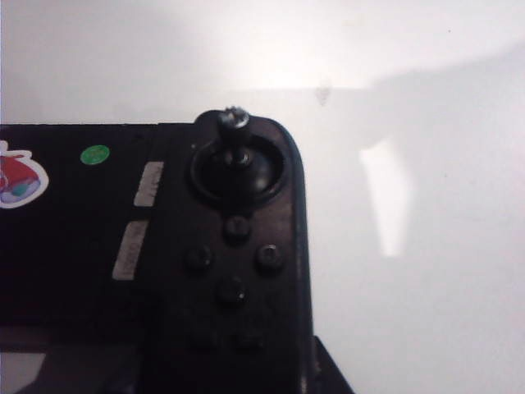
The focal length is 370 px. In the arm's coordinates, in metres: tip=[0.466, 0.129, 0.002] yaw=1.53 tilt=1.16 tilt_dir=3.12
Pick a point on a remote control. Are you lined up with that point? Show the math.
Remote control: at (156, 235)
Spot straight below the gripper: (232, 341)
Offset right in the image ≈ -0.019 m
Offset up in the image ≈ 0.021 m
Image right, in the arm's axes = (cos(yaw), sin(yaw)) = (cos(1.53), sin(1.53)) = (0.041, 0.999)
Image up, in the arm's axes = (-sin(yaw), cos(yaw)) = (-0.999, 0.041)
Move = offset right · image right + offset up · image up = -0.019 · (0.041, 0.999) + 0.021 · (-0.999, 0.041) = (-0.022, -0.018) m
Target = tip + move = (0.466, 0.129) + (-0.022, -0.018) = (0.444, 0.111) m
Distance to move = √((-0.022)² + (-0.018)²) = 0.028 m
Lined up (within 0.02 m)? 0.028 ≥ 0.02, so no
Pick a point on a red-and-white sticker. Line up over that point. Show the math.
Red-and-white sticker: at (25, 180)
Spot straight below the gripper: (232, 341)
Offset right in the image ≈ -0.072 m
Offset up in the image ≈ 0.050 m
Image right, in the arm's axes = (cos(yaw), sin(yaw)) = (cos(1.53), sin(1.53)) = (0.041, 0.999)
Image up, in the arm's axes = (-sin(yaw), cos(yaw)) = (-0.999, 0.041)
Move = offset right · image right + offset up · image up = -0.072 · (0.041, 0.999) + 0.050 · (-0.999, 0.041) = (-0.053, -0.070) m
Target = tip + move = (0.466, 0.129) + (-0.053, -0.070) = (0.413, 0.059) m
Distance to move = √((-0.053)² + (-0.070)²) = 0.088 m
Already lined up (within 0.02 m)? 0.088 ≥ 0.02, so no
